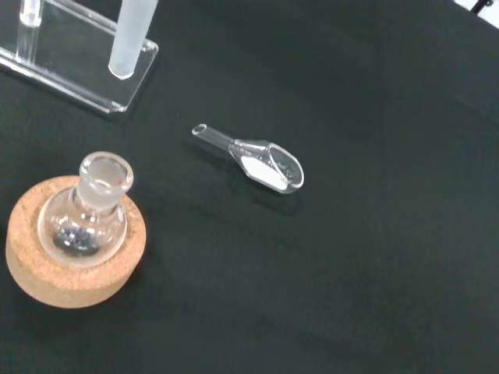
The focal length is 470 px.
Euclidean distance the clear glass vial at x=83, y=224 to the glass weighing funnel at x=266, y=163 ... 0.184 m
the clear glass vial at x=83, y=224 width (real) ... 0.046 m
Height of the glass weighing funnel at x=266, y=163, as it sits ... 0.027 m
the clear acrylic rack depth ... 0.400 m
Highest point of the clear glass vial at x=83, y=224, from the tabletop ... 0.091 m
